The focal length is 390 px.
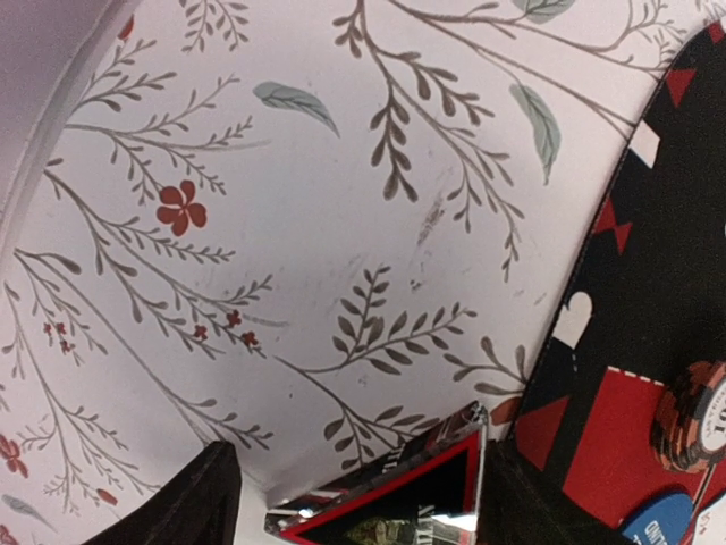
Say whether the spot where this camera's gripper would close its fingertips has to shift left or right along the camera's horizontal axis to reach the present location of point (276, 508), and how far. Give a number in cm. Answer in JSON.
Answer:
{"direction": "left", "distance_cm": 2.4}

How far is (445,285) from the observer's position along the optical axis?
9.3 cm

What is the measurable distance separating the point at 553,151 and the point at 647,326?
6.0cm

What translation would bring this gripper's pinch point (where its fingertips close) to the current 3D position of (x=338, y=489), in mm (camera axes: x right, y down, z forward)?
(-6, 7, -3)

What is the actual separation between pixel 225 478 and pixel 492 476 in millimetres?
68

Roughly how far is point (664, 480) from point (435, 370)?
108 mm

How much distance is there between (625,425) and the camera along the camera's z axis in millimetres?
95

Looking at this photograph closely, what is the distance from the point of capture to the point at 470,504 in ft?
0.291

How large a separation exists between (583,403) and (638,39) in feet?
0.387

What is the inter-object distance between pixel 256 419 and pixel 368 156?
7.3 centimetres

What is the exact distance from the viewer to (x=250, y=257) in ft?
0.300

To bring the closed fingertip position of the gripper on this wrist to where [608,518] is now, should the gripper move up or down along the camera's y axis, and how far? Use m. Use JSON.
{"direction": "down", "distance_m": 0.037}

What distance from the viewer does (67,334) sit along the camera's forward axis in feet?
0.300

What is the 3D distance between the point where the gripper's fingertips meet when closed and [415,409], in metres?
0.021

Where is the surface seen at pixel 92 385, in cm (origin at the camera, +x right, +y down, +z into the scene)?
(-7.9, 3.5, 9.2)

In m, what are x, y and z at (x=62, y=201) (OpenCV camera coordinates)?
(-0.087, -0.019, 0.089)

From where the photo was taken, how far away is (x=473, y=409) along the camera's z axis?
0.094 meters

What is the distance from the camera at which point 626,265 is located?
9.2 cm

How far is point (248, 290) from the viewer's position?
0.301ft

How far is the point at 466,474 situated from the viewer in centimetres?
8.8

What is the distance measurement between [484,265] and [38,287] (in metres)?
0.130

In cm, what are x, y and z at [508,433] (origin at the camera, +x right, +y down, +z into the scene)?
(4.1, 4.6, 9.5)
